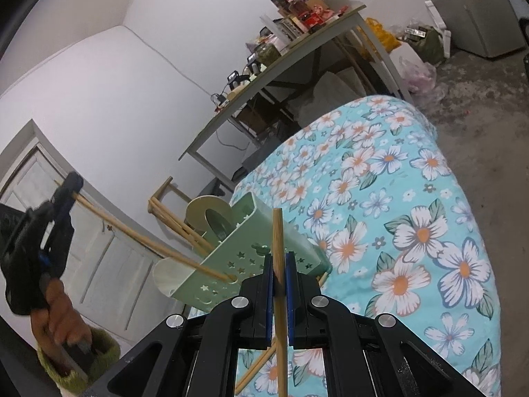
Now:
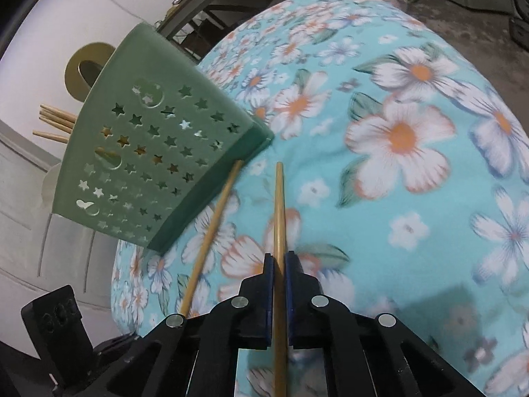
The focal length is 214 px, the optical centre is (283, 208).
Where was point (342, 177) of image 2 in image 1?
[368, 304]
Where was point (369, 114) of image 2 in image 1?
[386, 268]
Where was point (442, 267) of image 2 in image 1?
hidden
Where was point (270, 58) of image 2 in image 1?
[328, 192]
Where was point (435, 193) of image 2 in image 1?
[409, 315]
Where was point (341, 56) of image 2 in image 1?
[377, 208]
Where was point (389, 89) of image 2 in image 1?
[401, 249]
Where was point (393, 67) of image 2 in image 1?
[407, 229]
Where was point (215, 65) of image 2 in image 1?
[280, 171]
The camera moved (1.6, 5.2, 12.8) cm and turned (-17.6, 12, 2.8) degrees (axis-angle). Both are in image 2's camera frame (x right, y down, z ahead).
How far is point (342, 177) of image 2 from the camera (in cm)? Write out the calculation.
Match in image 1: (368, 304)
Lens distortion: too large to triangulate
Depth: about 11.9 cm
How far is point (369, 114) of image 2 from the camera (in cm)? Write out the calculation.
Match in image 1: (386, 268)
Lens distortion: too large to triangulate
Depth: about 12.1 cm
